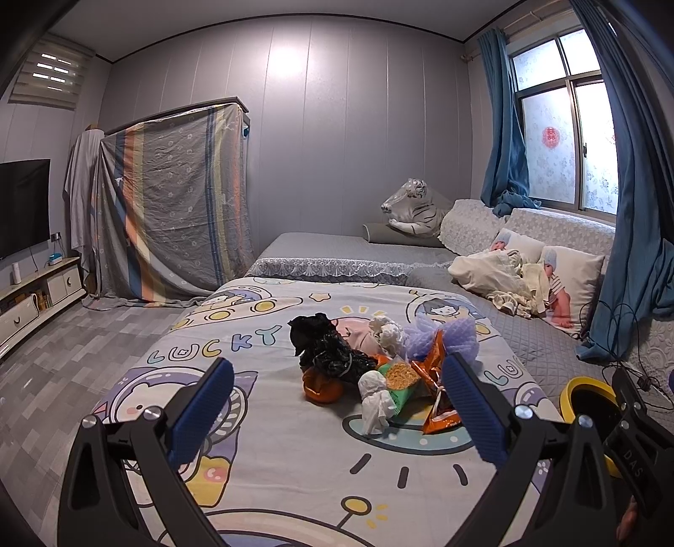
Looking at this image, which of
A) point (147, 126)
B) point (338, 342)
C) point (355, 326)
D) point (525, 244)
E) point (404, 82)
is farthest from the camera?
point (404, 82)

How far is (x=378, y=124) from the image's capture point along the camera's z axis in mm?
2090

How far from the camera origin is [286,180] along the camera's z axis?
2219 millimetres

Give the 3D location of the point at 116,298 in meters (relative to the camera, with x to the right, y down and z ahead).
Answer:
(-2.140, 0.124, 1.817)

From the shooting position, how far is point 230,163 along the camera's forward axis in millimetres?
1665

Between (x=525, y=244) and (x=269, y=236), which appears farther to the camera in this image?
(x=269, y=236)

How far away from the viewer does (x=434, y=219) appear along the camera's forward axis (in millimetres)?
2195

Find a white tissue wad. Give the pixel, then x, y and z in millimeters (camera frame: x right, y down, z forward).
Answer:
(374, 399), at (43, 131, 277)

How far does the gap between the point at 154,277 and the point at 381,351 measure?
2192 mm

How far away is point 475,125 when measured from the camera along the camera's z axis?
2056 mm

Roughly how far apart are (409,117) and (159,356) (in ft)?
8.752

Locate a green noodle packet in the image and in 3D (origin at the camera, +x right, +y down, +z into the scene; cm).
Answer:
[400,378], at (8.3, 12.1, 31.7)

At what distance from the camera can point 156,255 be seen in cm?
178.8

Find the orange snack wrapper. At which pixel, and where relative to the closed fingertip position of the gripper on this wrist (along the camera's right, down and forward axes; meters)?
(438, 404), offset (0.128, 0.115, 0.156)

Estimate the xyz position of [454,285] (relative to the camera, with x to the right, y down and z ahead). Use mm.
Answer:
(577, -3, 1187)

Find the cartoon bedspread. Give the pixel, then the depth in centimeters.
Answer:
(294, 454), 23.2 centimeters

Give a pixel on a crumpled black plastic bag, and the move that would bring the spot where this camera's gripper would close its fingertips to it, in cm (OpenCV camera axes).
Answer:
(324, 344), offset (-1.6, 4.0, 19.3)

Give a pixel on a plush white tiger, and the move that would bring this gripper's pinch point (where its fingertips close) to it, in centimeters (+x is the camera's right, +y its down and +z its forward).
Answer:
(410, 210), offset (65.6, -71.5, 205.7)

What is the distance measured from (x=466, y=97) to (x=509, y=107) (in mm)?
913

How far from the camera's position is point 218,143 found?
158.2cm

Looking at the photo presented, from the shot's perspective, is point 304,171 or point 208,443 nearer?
point 208,443

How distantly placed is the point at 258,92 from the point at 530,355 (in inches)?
109.29

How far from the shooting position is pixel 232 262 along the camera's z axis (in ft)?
6.240
